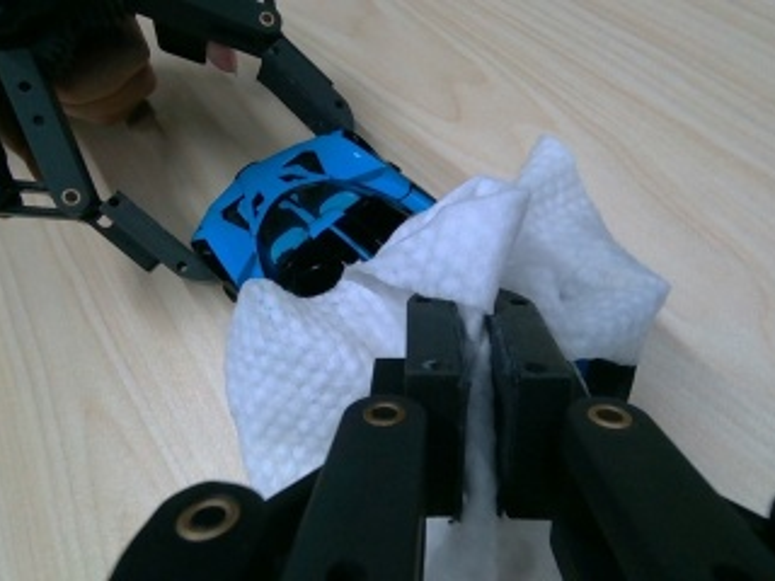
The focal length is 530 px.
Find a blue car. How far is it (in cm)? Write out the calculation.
Location: (313, 206)
Opposite edges: (224, 285), (374, 154)
Size in pixels = √((374 − 224)² + (285 − 154)²) = 199 px
Real size ≈ 6.3 cm
Depth = focal length × real size / size in pixels = 530 × 6.3 / 199 = 16.8 cm
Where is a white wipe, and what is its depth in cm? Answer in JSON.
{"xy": [313, 376], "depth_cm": 10.1}
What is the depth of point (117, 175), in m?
0.226
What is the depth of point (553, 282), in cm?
11.0
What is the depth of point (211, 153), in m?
0.223
